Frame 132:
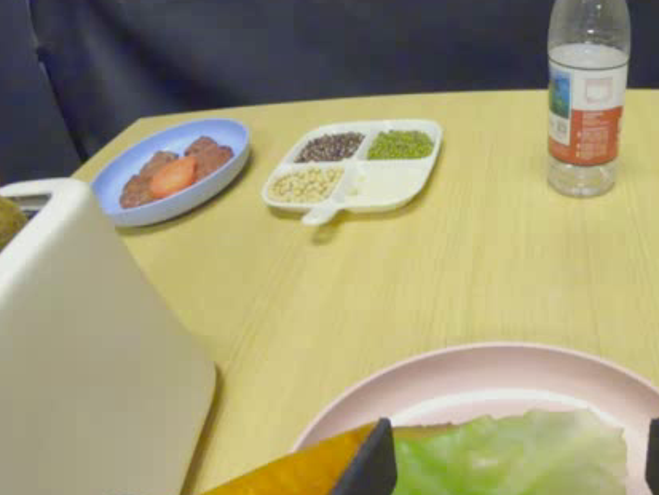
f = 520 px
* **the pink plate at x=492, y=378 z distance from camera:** 0.262 m
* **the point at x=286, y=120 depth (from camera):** 0.667 m
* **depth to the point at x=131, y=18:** 0.756 m
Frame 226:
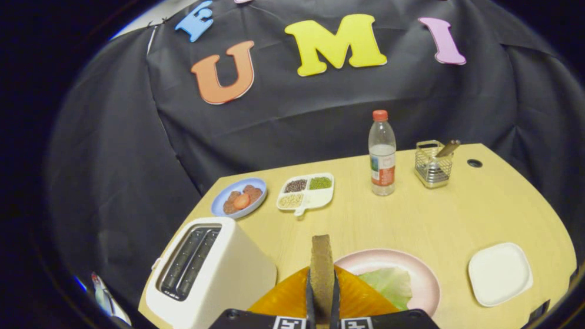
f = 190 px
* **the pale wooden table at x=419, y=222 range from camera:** 0.321 m
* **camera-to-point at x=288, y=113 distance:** 0.764 m
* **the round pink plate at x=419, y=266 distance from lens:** 0.209 m
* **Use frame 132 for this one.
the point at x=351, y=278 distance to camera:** 0.382 m
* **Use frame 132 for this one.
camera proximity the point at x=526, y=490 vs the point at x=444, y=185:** The point at x=526, y=490
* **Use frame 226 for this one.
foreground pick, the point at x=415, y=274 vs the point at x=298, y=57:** The point at x=415, y=274
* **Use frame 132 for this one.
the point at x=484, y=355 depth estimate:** 0.265 m
